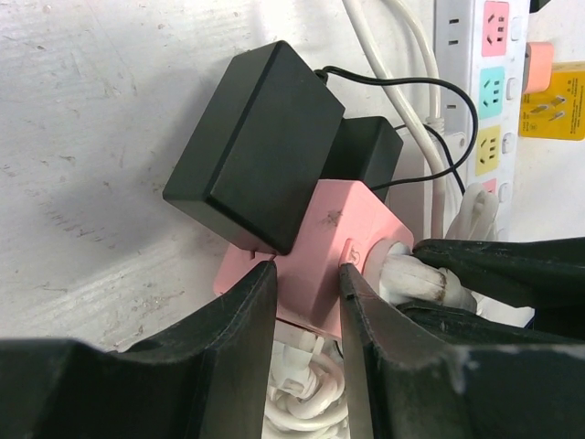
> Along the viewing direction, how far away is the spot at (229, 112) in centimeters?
The distance between the lens and the spot at (229, 112) is 14.4cm.
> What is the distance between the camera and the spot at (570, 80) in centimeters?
Along the camera's viewing axis, the spot at (570, 80) is 32.8cm out.
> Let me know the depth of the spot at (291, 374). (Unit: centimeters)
The spot at (291, 374) sits 16.5cm from the camera.
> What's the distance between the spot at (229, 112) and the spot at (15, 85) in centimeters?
As the crow flies, the spot at (229, 112) to the spot at (15, 85) is 7.5cm.
